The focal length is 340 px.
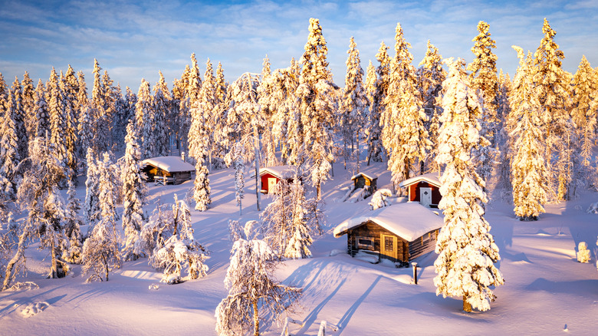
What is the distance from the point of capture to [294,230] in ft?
77.2

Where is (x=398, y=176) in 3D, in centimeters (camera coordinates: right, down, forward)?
(1150, 93, 3997)

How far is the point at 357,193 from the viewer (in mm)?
42750

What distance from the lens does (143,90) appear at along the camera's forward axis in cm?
6059

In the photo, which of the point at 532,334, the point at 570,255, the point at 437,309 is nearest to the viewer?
the point at 532,334

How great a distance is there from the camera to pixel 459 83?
14.2 metres

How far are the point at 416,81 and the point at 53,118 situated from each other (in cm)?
4884

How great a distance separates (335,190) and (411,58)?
19.1 metres

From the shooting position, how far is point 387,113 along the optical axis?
135 feet

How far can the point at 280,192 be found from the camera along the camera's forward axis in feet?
74.5

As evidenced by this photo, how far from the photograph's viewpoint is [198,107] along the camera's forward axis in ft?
151

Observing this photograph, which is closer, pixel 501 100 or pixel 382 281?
pixel 382 281

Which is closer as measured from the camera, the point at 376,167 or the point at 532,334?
the point at 532,334

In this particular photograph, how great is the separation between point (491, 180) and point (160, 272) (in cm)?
4498

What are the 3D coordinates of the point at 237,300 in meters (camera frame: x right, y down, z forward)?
(-2.03, 4.35, 11.34)

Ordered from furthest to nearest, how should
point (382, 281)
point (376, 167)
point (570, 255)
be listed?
point (376, 167), point (570, 255), point (382, 281)

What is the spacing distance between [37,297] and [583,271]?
2832 cm

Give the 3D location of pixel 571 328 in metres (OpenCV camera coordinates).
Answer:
(9.84, 5.80, 12.45)

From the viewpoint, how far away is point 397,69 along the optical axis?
3828cm

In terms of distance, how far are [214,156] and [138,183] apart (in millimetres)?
31811

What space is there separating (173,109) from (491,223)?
64.0 meters

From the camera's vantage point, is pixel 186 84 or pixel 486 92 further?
pixel 186 84

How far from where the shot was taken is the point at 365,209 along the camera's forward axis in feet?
121
